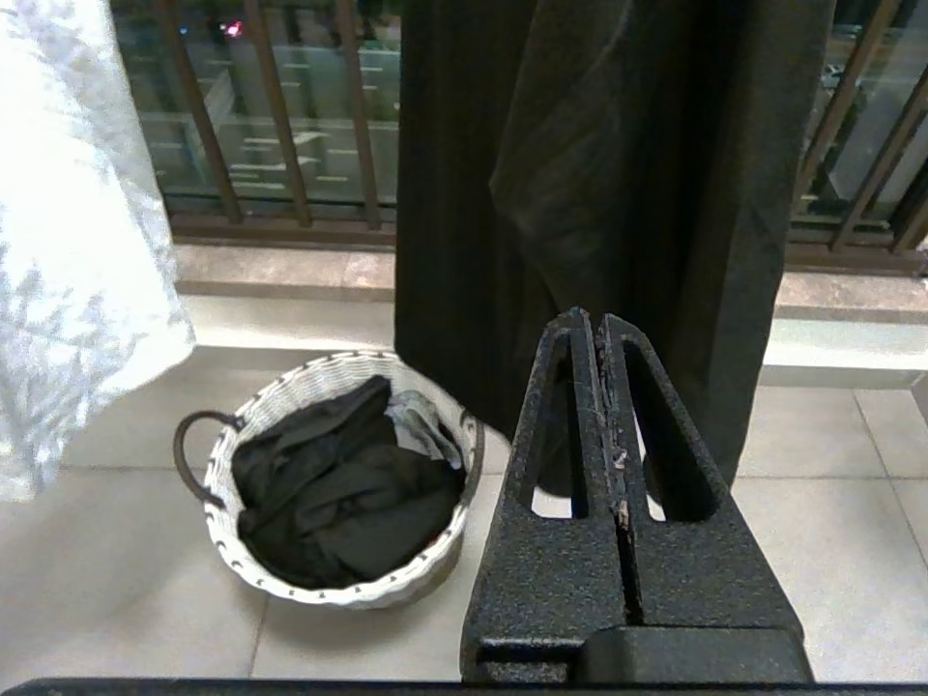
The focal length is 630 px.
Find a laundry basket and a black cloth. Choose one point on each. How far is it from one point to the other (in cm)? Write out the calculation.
Laundry basket: pixel (329, 375), depth: about 96.3 cm
Black cloth: pixel (350, 499), depth: about 84.1 cm
Offset across the image: about 17.5 cm
Depth offset = 96.3 - 84.1 = 12.2 cm
Straight-line distance = sqrt(offset across the image^2 + depth offset^2) = sqrt(17.5^2 + 12.2^2) = 21.3 cm
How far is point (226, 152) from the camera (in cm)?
107.6
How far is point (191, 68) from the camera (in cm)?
94.4
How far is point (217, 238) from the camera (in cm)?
115.7
